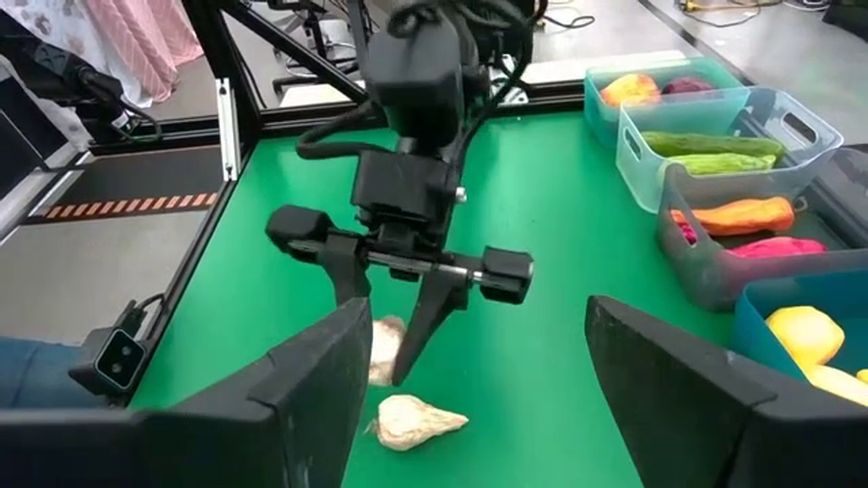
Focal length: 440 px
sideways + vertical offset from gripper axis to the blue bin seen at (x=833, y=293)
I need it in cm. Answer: It's 32.8 cm to the right and 11.5 cm down in the gripper's frame.
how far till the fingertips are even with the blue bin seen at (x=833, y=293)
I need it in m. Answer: 0.236 m more.
